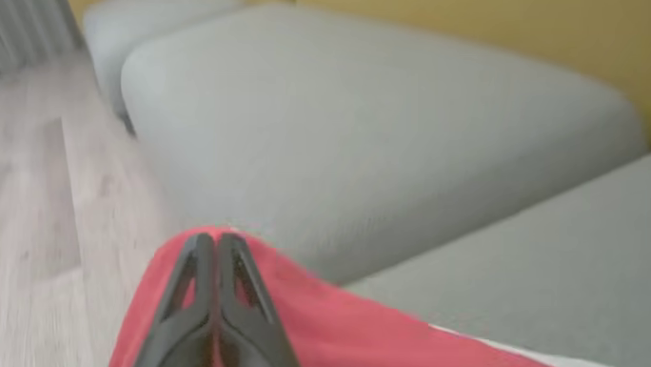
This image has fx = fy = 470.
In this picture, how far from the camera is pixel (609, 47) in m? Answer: 0.750 m
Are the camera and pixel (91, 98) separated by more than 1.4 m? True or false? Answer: true
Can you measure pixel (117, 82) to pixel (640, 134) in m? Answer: 1.381 m
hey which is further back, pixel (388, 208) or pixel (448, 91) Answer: pixel (448, 91)
